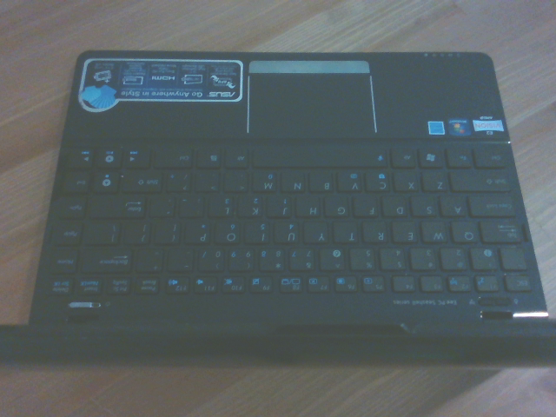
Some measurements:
How far is the keyboard @ (x=287, y=229) to the touchpad @ (x=311, y=97) in centimeters? Roughly is fine.

10 centimetres

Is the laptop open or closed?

Open

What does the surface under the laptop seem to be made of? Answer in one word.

Wood

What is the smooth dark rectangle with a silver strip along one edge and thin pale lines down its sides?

The laptop's touchpad

